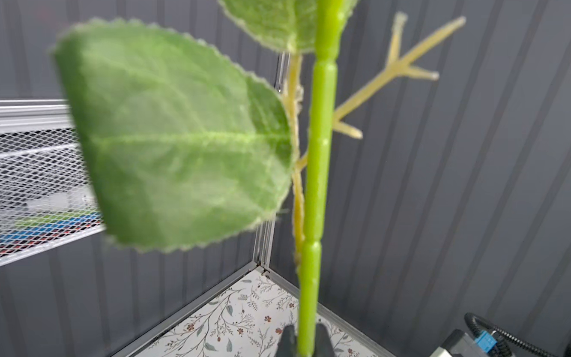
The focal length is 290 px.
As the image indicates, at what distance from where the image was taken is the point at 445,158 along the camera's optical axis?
0.536m

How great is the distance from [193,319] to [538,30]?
83.1cm

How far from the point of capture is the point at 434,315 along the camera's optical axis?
2.033 ft

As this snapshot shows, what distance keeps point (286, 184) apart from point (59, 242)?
364mm

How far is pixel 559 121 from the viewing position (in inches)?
16.71

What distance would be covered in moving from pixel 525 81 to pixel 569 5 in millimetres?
103

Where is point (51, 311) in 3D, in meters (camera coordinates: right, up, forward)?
(-0.368, -0.196, 0.482)

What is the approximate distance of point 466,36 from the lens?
473 mm

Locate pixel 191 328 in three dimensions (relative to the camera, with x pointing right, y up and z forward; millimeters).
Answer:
(-206, -310, 656)

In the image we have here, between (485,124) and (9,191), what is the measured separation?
0.678m

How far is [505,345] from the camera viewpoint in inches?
10.45

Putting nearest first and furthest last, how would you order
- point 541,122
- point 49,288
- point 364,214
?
point 541,122 < point 49,288 < point 364,214

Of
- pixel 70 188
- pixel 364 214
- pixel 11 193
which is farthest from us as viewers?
pixel 364 214

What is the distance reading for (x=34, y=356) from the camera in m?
0.486

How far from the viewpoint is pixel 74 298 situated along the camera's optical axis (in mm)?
504

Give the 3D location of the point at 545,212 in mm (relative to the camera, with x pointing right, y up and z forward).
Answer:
(441, -53, 459)

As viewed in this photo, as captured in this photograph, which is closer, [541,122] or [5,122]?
[5,122]

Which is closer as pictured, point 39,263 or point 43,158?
point 43,158

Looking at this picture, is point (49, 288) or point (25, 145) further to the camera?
point (49, 288)

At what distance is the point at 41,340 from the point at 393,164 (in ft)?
2.243

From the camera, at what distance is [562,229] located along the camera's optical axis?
0.450 metres

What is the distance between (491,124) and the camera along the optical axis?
479 mm

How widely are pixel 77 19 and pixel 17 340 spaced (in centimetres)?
44.3
